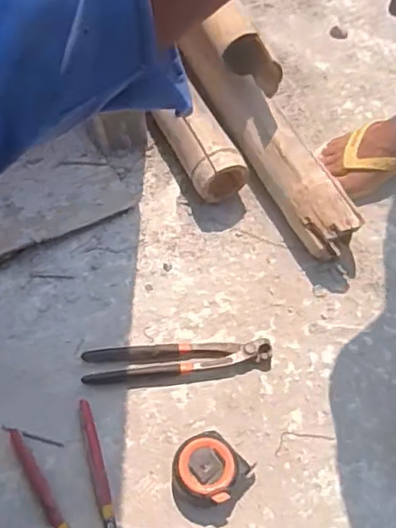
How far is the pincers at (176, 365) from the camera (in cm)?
68.7
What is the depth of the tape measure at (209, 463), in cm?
60.2
